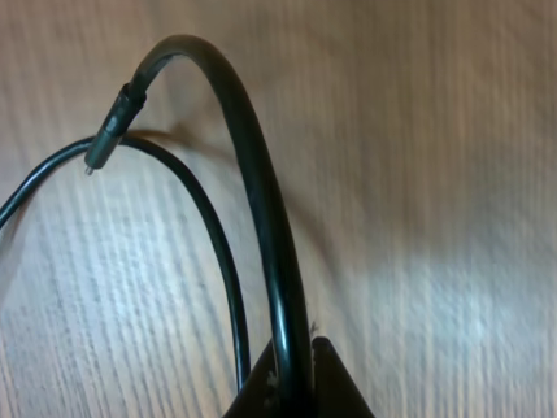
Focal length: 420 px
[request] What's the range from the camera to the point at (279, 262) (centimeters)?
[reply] Close to 6.9cm.
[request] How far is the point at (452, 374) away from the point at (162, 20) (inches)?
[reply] Estimated: 6.9in.
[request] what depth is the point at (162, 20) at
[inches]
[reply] 6.3in or so.
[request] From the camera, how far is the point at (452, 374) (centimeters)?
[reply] 15.9cm or so.
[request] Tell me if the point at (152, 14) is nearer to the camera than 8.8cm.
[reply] No.
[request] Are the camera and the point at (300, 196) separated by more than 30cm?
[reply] No.
